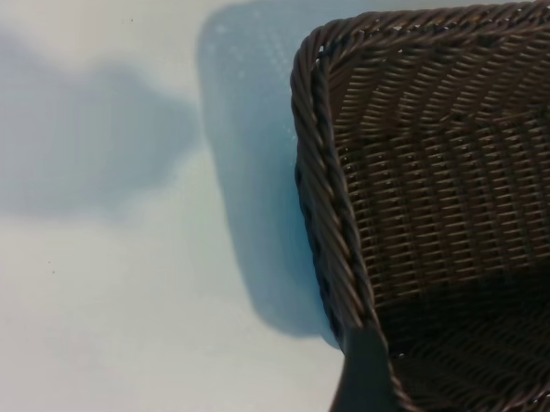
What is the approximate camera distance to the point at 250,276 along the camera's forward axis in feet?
1.048

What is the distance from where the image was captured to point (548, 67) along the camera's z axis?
315mm

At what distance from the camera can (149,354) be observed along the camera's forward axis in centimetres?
29.7

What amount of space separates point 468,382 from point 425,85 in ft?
0.576

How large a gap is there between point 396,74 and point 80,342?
24.4 centimetres

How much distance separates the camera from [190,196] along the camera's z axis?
1.035 feet

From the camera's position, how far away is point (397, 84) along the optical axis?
0.292 metres

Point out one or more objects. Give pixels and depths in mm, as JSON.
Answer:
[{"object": "basket", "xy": [325, 200], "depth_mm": 232}]

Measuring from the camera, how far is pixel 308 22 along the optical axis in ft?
1.152

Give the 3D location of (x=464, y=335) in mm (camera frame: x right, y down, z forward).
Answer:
(123, 85, 314)

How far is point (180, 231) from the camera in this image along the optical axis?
311 millimetres

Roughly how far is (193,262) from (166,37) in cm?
15.1

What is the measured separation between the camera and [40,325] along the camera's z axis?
0.929 feet

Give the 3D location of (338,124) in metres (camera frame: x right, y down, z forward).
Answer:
(0.042, -0.054, 0.317)

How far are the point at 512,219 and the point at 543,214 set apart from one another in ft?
0.090
